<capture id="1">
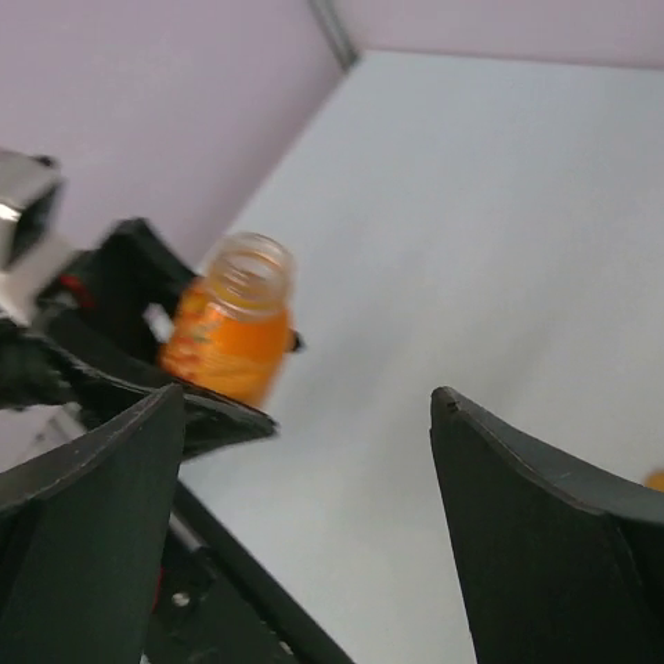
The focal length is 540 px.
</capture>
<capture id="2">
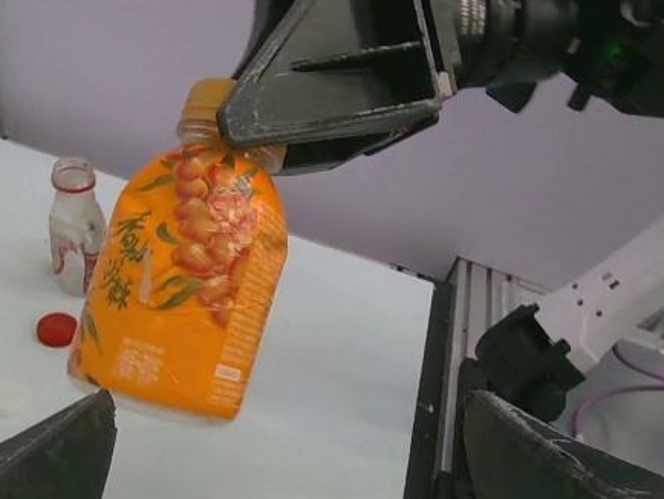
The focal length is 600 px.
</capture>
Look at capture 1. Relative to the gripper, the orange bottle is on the left.
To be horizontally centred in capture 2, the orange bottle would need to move right.
